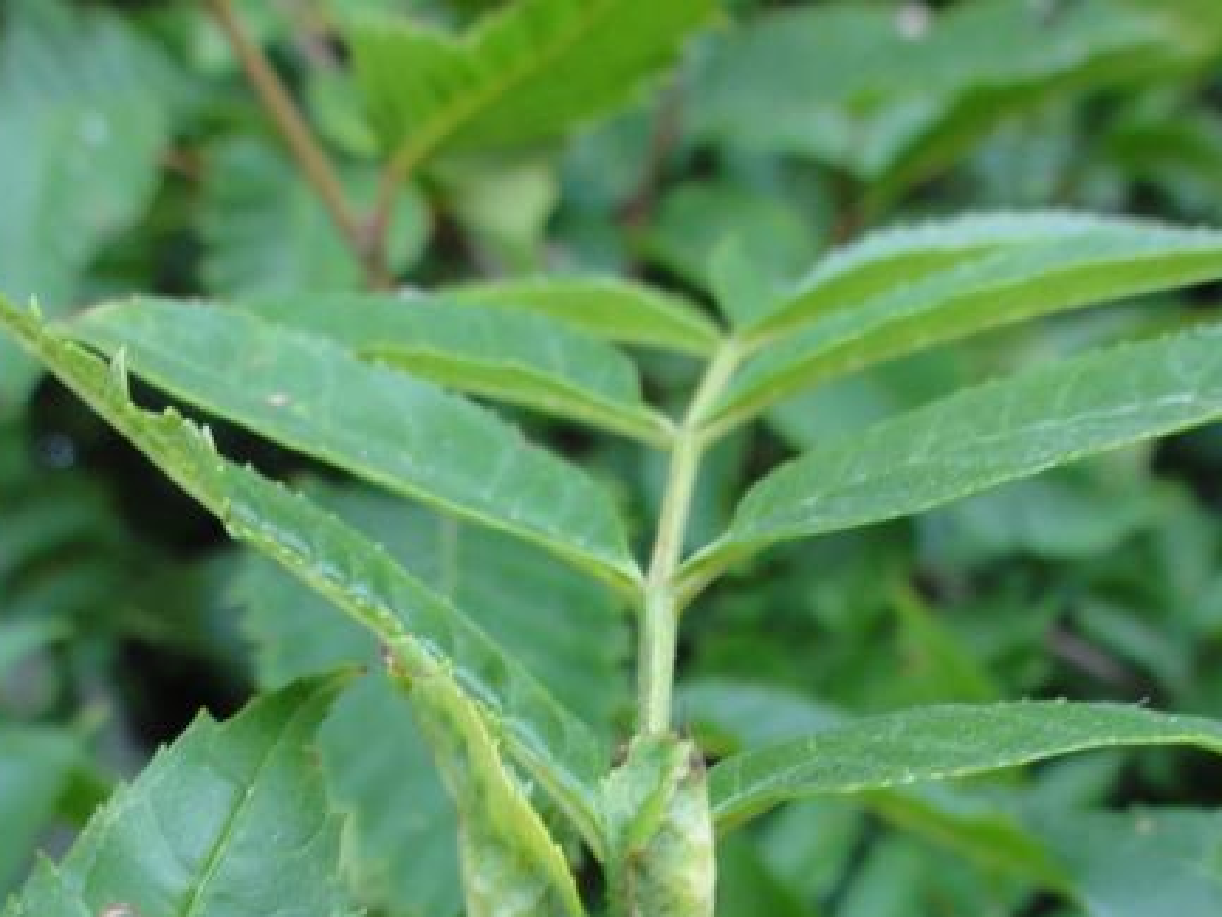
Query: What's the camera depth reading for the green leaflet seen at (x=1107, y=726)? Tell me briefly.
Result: Somewhere near 7.8 inches.
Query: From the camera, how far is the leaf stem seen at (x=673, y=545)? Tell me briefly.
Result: Close to 9.4 inches.
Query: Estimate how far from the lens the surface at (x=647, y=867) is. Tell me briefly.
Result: Roughly 7.6 inches.
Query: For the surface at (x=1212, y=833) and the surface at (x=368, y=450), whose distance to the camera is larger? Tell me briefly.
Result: The surface at (x=1212, y=833) is more distant.
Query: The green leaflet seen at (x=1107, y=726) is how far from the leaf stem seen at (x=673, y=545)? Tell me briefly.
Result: Just about 2.1 inches.
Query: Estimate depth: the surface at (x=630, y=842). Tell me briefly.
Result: Roughly 7.6 inches.
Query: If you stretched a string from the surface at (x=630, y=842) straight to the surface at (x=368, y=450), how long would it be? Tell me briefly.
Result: Roughly 2.1 inches in a straight line.
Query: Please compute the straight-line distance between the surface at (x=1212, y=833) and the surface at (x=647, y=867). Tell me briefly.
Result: They're about 4.4 inches apart.
